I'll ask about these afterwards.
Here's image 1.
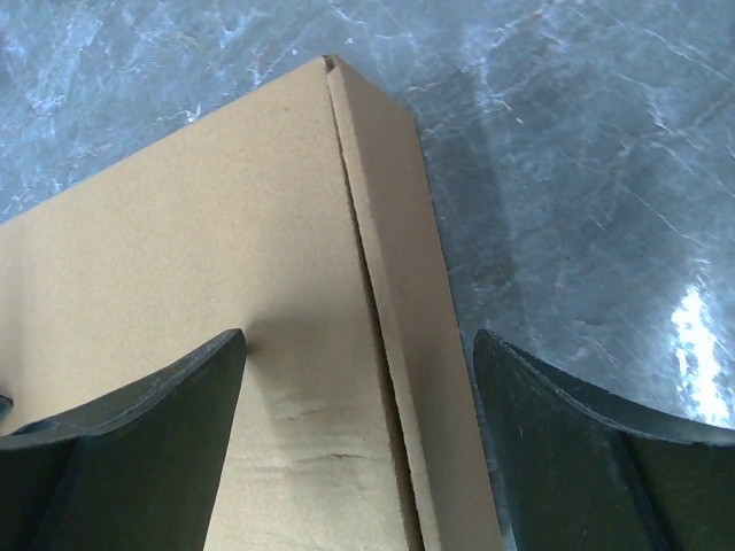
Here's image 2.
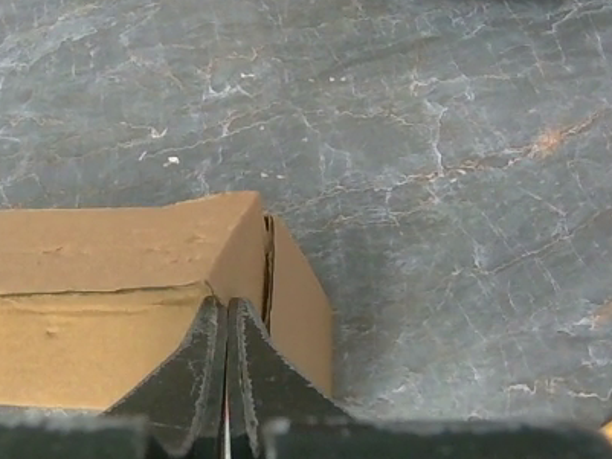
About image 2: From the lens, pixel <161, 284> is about 6 inches away.
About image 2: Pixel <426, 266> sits 14 inches from the camera.
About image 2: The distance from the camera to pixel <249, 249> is 7 inches.
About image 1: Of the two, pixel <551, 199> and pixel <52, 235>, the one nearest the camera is pixel <551, 199>.
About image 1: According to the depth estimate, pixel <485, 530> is 6 inches from the camera.
